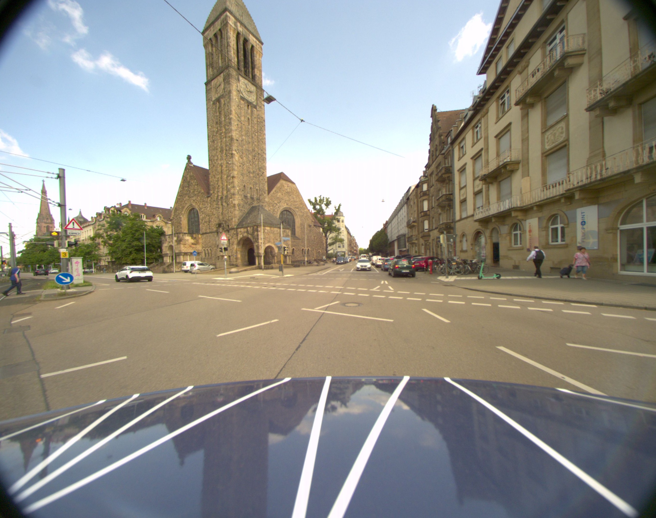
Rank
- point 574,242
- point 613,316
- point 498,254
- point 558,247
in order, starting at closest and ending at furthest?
point 613,316 < point 574,242 < point 558,247 < point 498,254

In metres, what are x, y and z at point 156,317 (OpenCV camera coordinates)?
(-5.43, 1.74, 7.25)

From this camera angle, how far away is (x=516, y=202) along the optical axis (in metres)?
16.0

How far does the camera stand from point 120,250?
47117 mm

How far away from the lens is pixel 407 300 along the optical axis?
378 inches

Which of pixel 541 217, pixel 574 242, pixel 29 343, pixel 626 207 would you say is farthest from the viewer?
pixel 541 217

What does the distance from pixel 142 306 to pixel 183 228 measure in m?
44.2

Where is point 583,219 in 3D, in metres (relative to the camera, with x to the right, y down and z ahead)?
(13.33, -2.21, 12.08)

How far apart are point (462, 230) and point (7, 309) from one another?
3400 centimetres

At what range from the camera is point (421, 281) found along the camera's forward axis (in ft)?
55.2

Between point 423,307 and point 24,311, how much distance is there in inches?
578

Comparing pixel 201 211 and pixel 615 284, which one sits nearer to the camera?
pixel 615 284

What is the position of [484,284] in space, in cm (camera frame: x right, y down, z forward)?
(920, 139, 1368)

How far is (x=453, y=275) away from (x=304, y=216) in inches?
1612

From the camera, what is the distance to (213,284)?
59.0ft

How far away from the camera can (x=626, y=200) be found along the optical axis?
10127mm

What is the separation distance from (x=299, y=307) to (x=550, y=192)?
16416mm

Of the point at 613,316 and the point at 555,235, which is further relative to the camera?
the point at 555,235

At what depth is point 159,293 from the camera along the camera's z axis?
13.1 metres

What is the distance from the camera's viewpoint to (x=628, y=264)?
11.0 meters

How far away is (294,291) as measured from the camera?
12473 millimetres

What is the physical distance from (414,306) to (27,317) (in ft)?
43.0

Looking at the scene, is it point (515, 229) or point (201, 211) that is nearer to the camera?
point (515, 229)
